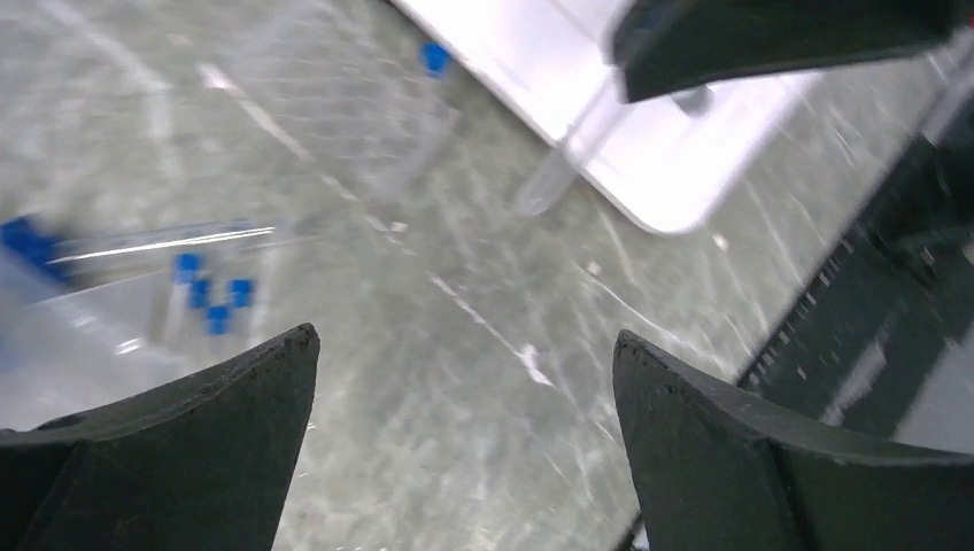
required lateral move for the blue cap at (x=434, y=56) = left
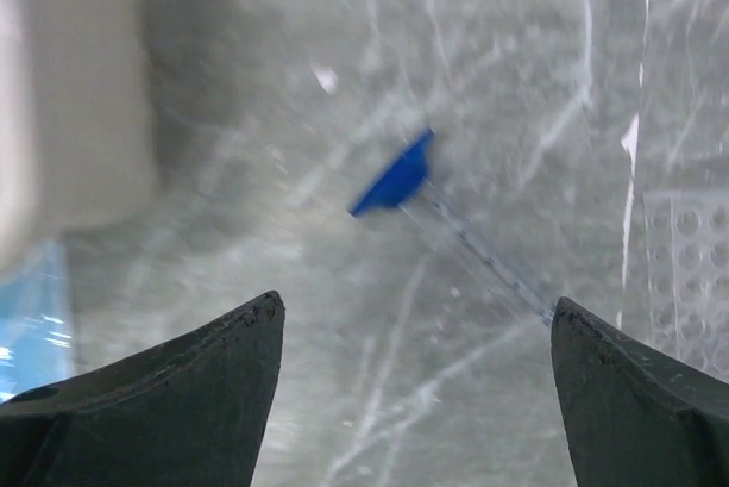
required lateral move for the beige bin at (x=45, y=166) = left
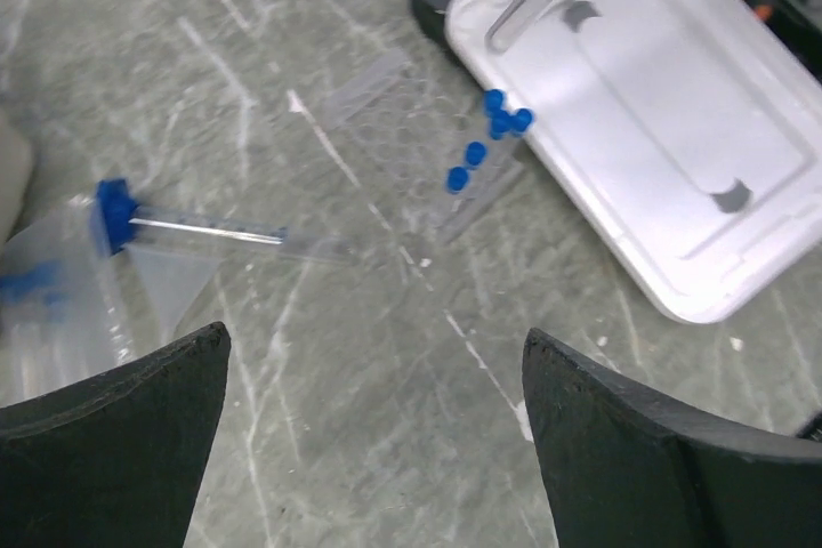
required lateral move for the white lid = right
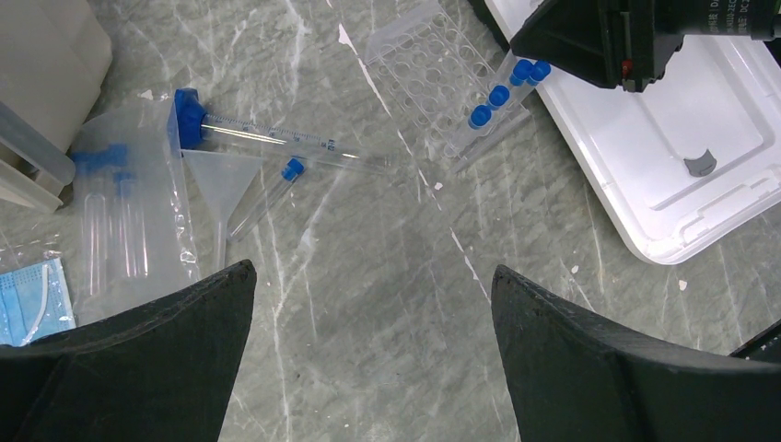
required lateral move for the plastic bag at (x=139, y=266) = left
